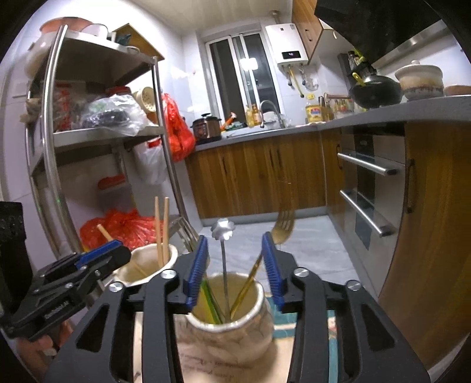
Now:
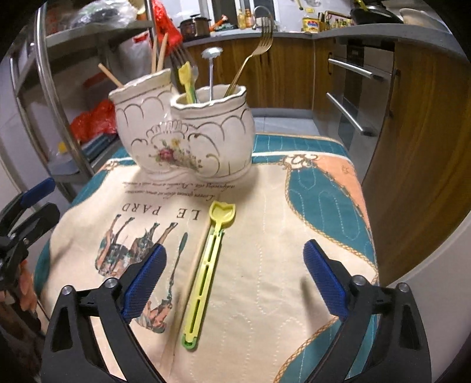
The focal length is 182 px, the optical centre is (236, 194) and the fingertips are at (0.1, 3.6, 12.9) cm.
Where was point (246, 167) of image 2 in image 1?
[265, 349]
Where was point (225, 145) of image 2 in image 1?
[243, 351]
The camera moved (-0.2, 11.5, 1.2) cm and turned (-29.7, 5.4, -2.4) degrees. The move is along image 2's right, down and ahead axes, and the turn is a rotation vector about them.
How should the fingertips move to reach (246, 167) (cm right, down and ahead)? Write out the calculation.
Same point in image 1: (265, 349)
Lens distortion: too large to triangulate
Estimated depth ≈ 21.0 cm
Right of the camera = (x - centre x) × depth / focal length = (246 - 236) × 21.0 / 182 = 1.2 cm
Down from the camera = (y - centre y) × depth / focal length = (167 - 194) × 21.0 / 182 = -3.1 cm
Offset = (right, down, depth) - fingertips = (1.2, -3.1, 21.0) - (0.1, 3.6, 12.9) = (1.1, -6.7, 8.1) cm
Between the fingers? no
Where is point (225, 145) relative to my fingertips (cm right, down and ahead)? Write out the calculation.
Same point in image 1: (243, 351)
Lens distortion: too large to triangulate
Estimated depth ≈ 16.7 cm
Right of the camera = (x - centre x) × depth / focal length = (225 - 236) × 16.7 / 182 = -1.0 cm
Down from the camera = (y - centre y) × depth / focal length = (145 - 194) × 16.7 / 182 = -4.5 cm
Offset = (right, down, depth) - fingertips = (-1.0, -4.5, 16.7) - (0.1, 3.6, 12.9) = (-1.1, -8.1, 3.8) cm
Between the fingers? no
